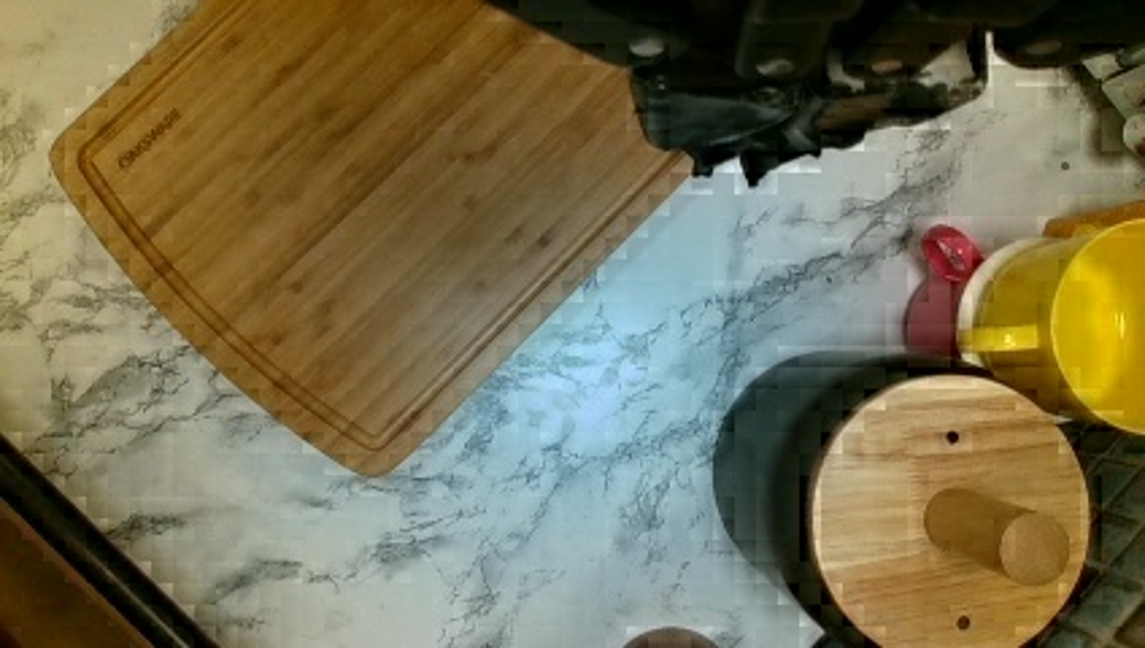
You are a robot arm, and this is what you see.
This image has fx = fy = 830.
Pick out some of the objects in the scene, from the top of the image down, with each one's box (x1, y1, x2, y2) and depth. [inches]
wooden cutting board: [51, 0, 686, 475]; 20.9 in
yellow mug: [959, 221, 1145, 435]; 17.8 in

